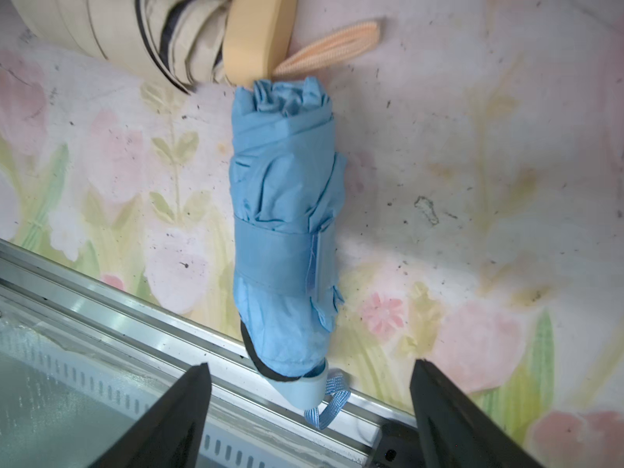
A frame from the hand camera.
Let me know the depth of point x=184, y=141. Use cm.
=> It's roughly 18 centimetres from the lens.
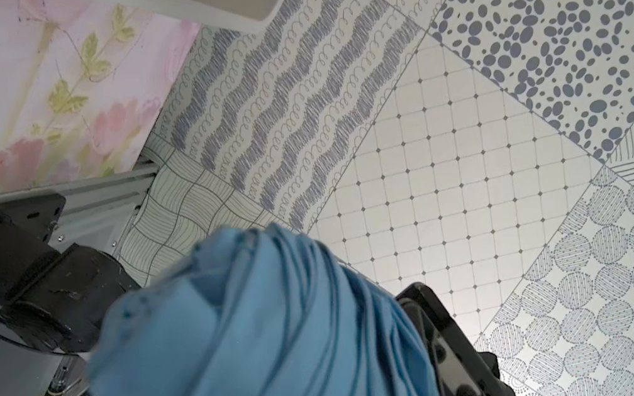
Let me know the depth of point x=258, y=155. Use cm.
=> It's roughly 71 centimetres from the lens.
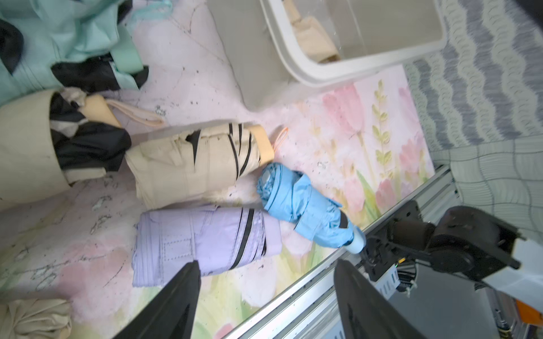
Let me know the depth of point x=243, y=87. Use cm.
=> It's roughly 26 centimetres from the lens.
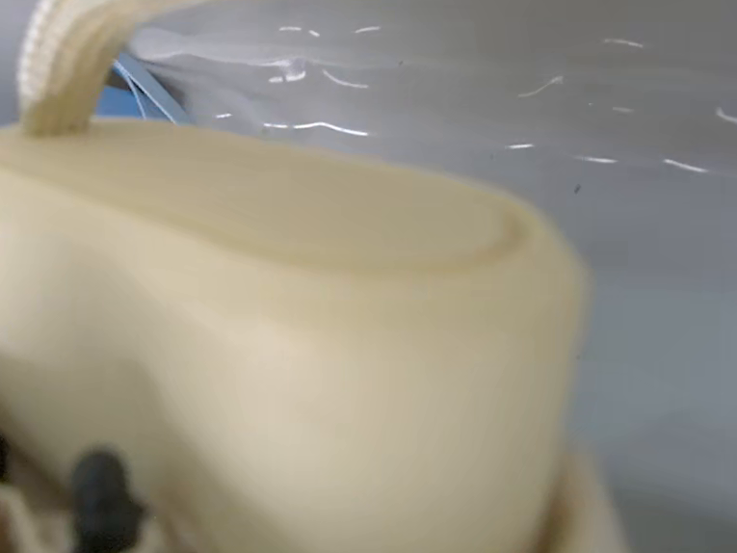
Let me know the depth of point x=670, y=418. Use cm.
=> It's roughly 21 centimetres from the lens.
